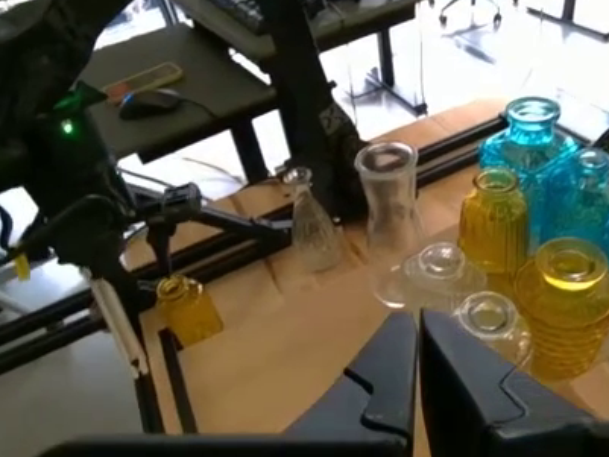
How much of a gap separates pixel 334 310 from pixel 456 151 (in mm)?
500

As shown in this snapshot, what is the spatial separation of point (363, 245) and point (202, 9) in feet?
2.672

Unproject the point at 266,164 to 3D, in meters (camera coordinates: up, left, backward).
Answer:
(0.225, 0.128, -1.785)

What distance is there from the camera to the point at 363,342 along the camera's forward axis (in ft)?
1.377

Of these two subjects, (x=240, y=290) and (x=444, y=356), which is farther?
(x=240, y=290)

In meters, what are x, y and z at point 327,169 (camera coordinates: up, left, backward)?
(0.085, -0.035, -0.715)

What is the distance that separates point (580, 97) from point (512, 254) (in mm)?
2492

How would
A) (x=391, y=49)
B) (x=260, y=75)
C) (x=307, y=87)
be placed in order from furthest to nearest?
(x=391, y=49) → (x=260, y=75) → (x=307, y=87)

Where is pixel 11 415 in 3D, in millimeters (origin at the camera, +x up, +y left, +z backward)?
(-601, 933, -1681)

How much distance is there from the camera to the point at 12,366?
686 mm

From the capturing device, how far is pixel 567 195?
0.380 metres

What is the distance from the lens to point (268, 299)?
2.235 ft

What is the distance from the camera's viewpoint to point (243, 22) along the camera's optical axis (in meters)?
1.082

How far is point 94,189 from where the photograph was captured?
1.612ft

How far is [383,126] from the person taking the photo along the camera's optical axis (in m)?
2.517

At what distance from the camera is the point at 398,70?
294.6 cm

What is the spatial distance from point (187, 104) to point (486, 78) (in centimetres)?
224.8

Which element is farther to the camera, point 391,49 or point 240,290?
point 391,49

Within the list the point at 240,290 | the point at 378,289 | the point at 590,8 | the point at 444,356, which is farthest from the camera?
the point at 590,8

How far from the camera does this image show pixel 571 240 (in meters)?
0.321

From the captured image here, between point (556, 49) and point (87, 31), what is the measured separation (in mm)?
3106

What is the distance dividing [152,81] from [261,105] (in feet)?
0.929

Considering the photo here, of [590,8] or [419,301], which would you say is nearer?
[419,301]
